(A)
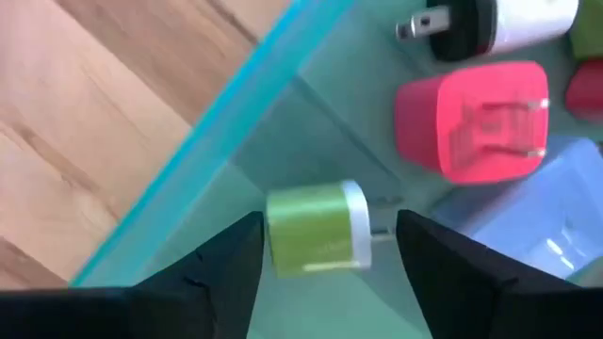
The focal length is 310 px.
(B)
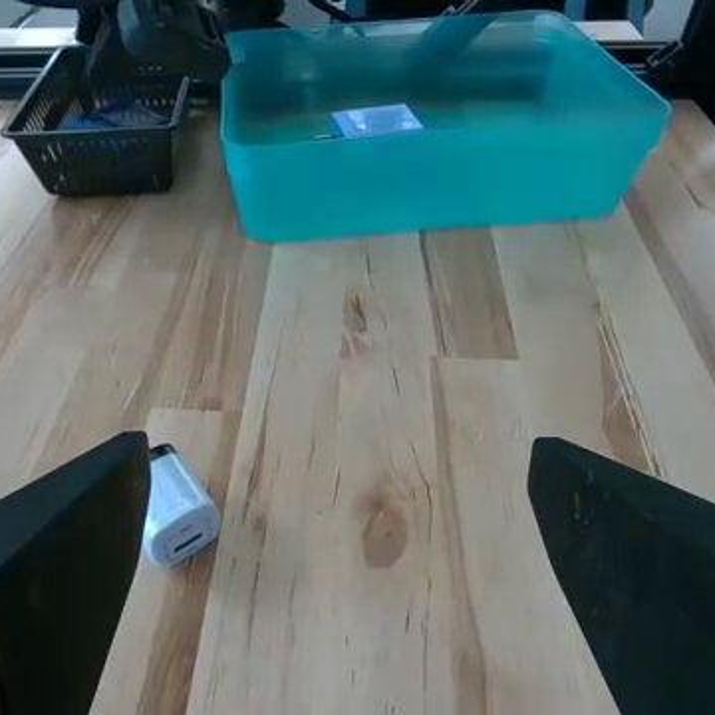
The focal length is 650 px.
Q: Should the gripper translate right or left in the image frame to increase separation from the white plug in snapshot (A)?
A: left
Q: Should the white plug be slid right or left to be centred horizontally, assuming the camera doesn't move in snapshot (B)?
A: right
